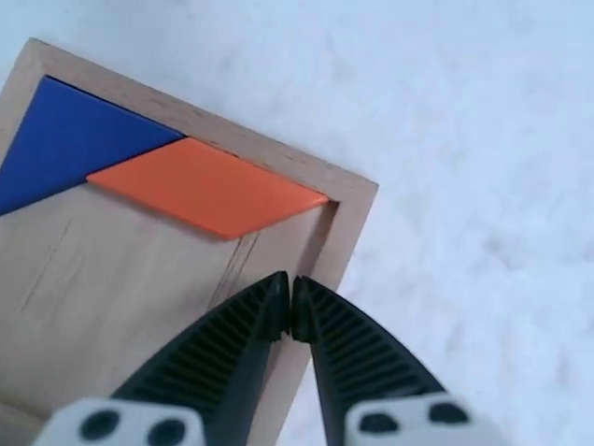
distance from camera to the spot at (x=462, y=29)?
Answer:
around 14.3 centimeters
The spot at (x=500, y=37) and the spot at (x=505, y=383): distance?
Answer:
around 11.6 centimeters
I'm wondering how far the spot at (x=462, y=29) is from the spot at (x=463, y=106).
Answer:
around 2.7 centimeters
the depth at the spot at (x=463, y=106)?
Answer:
around 14.2 centimeters
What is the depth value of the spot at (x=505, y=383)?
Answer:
around 13.7 centimeters
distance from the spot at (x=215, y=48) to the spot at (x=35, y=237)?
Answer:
around 8.4 centimeters
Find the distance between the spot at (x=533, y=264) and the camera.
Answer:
around 13.9 centimeters
